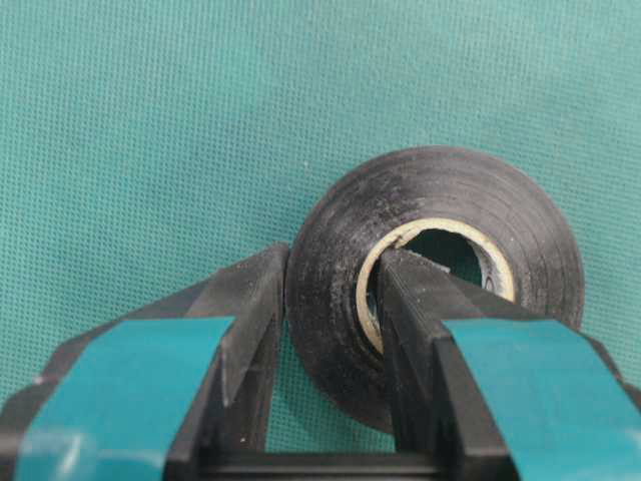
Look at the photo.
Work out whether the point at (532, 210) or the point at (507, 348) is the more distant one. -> The point at (532, 210)
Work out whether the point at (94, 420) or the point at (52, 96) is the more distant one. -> The point at (52, 96)
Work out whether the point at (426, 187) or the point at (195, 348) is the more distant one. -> The point at (426, 187)
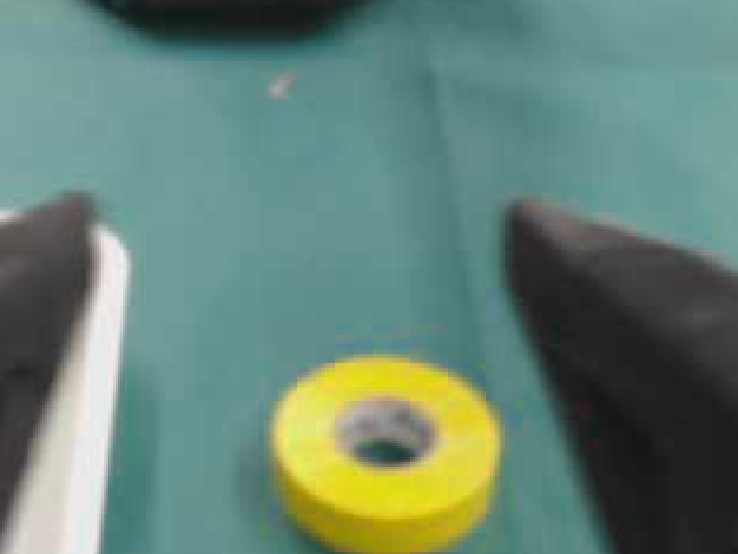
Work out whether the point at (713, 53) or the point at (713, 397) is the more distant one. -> The point at (713, 53)
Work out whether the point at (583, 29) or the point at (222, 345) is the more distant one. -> The point at (583, 29)
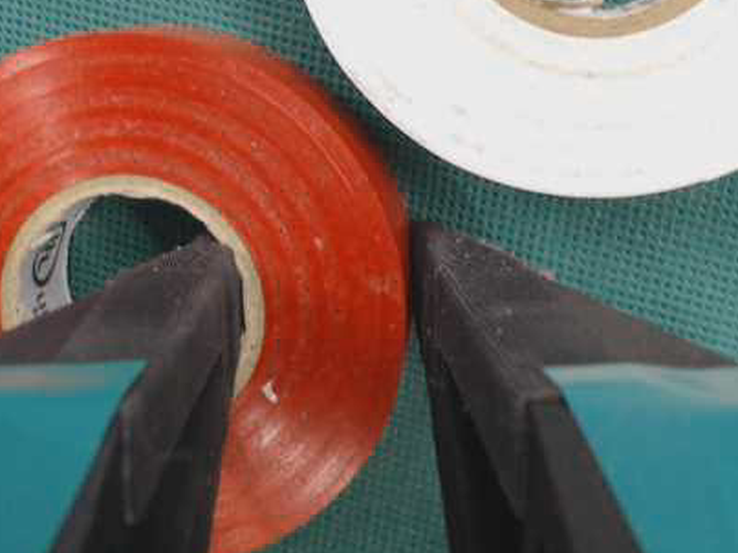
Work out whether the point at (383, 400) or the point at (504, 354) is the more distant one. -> The point at (383, 400)
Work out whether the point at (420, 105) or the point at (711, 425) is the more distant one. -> The point at (420, 105)
